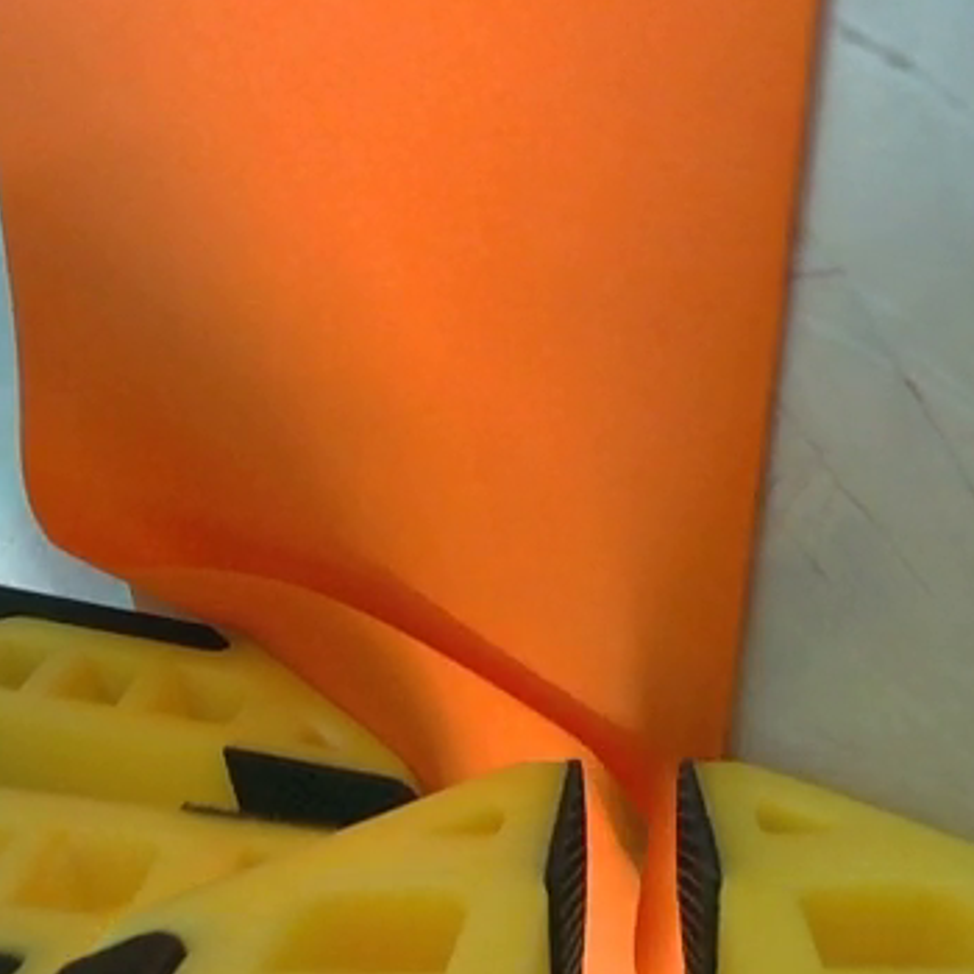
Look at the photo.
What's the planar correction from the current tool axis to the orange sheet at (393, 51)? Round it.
It's 2 cm to the left and 6 cm up in the gripper's frame.
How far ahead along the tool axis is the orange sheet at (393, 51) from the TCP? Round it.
Around 2 cm forward.
